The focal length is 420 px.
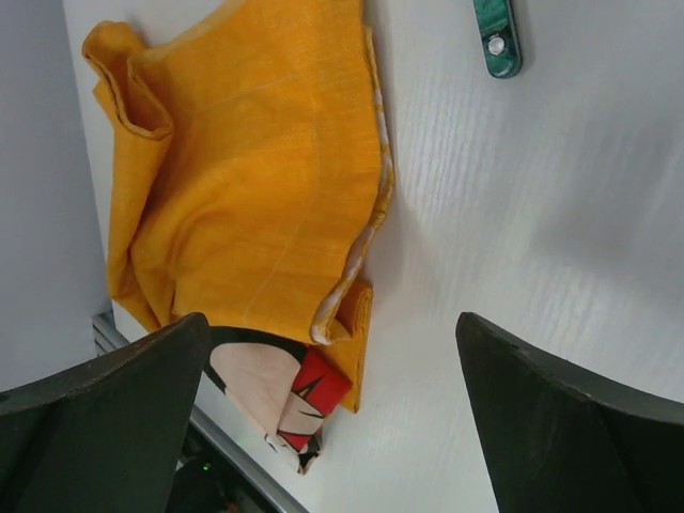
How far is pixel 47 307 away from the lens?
558 mm

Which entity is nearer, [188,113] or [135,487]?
[135,487]

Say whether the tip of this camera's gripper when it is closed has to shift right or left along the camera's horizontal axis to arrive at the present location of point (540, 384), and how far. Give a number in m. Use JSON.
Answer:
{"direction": "right", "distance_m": 0.046}

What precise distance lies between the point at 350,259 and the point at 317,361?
9.3 centimetres

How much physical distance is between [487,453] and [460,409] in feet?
0.36

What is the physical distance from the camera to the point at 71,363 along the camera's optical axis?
24.43 inches

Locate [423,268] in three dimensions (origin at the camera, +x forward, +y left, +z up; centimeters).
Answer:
(21.2, -4.1, -0.4)

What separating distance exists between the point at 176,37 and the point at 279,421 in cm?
26.6

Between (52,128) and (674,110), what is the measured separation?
0.57 metres

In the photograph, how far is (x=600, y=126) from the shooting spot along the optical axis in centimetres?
14.7

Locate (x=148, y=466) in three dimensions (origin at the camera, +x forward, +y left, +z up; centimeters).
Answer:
(10.2, 4.8, -5.1)

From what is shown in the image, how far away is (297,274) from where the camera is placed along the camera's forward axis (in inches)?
8.48

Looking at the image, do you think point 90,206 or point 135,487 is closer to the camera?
point 135,487

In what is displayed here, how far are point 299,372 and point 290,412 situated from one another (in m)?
0.03

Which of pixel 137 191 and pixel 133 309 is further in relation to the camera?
pixel 133 309

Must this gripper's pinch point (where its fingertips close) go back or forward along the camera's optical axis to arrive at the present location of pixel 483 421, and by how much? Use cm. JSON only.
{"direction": "back", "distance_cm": 2.6}

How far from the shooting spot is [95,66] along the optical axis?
0.29 m

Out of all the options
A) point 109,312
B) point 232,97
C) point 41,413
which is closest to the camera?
point 41,413

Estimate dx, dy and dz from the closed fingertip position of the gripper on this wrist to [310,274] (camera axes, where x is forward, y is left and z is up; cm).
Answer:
(6.3, 1.2, 1.3)

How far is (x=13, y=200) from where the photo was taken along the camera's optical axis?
47.9 cm

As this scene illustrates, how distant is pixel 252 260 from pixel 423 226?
100 mm

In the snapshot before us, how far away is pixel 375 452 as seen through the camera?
0.930 feet

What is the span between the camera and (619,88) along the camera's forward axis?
0.14m

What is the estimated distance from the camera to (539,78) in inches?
6.09

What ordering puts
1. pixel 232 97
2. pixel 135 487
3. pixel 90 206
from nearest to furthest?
pixel 135 487 < pixel 232 97 < pixel 90 206

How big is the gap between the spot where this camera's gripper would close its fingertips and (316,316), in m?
0.05

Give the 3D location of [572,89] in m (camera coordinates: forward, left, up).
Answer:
(0.149, -0.083, 0.061)
